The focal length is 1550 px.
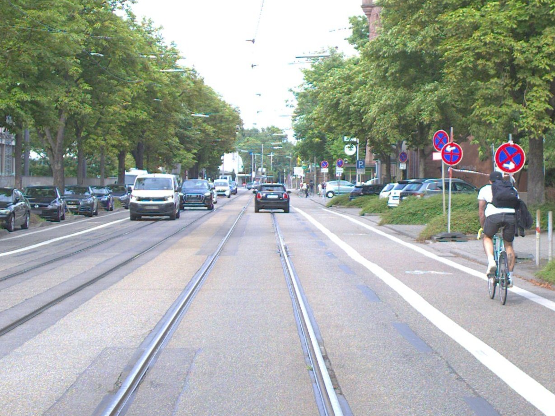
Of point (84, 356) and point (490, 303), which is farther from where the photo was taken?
point (490, 303)

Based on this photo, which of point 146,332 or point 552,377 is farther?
point 146,332

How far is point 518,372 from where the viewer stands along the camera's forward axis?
1269 cm

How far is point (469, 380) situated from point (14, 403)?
3621 mm

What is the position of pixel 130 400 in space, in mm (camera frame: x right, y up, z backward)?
(-997, -1305, -10512)

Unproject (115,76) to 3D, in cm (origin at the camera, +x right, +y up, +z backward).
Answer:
(-728, 585, -6943)

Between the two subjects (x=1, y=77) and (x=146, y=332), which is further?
(x=1, y=77)

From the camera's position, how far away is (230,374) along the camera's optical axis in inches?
477

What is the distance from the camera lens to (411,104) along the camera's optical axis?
229 ft

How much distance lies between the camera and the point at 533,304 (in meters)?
20.2

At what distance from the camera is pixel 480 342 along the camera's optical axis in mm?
15027

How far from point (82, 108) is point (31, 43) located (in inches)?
678

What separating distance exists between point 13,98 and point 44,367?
42599 mm

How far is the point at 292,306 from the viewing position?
61.2ft

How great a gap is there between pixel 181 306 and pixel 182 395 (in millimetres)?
7575

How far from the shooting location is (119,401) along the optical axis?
34.9 feet

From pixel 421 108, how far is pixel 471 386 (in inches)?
2298

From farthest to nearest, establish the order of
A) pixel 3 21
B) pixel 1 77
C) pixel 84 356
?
pixel 1 77, pixel 3 21, pixel 84 356

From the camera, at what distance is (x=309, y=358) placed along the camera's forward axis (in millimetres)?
13231

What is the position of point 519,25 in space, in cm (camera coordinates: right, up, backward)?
(646, 485, -4147)

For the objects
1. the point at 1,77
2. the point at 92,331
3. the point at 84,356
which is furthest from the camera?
the point at 1,77

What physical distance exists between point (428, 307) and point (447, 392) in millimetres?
8020

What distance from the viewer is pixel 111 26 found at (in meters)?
67.2
